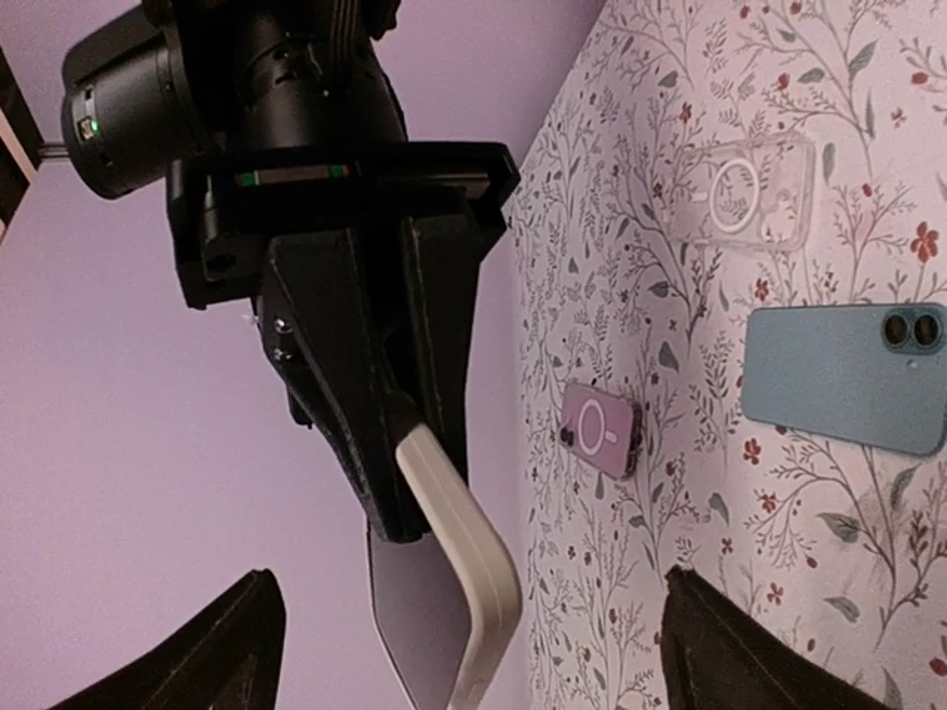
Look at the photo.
Given the purple cased phone @ (600, 425) and the teal phone case @ (823, 373), the closer one to the gripper is the teal phone case.
